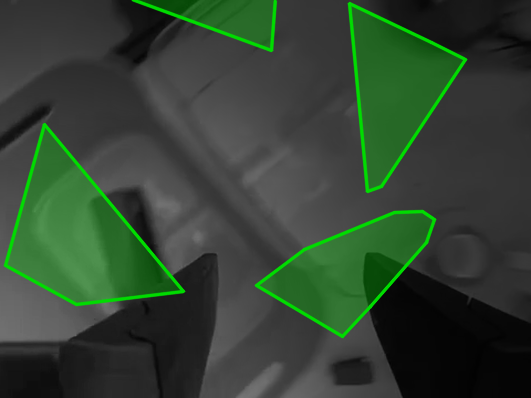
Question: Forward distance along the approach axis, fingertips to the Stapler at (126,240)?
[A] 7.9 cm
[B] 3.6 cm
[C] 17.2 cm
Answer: C

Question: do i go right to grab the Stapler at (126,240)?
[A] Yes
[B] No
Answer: B

